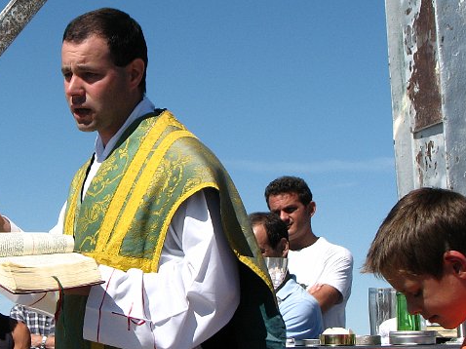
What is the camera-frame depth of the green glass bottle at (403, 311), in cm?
440.2
